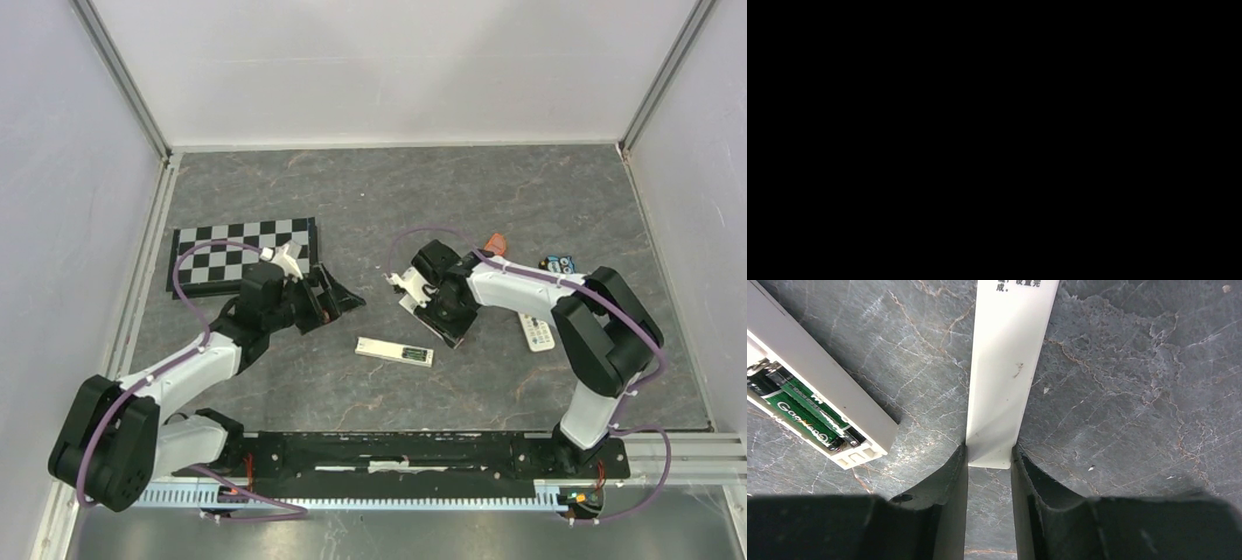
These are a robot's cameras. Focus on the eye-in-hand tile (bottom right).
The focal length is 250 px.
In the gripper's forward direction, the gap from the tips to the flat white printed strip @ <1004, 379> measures 6 mm.
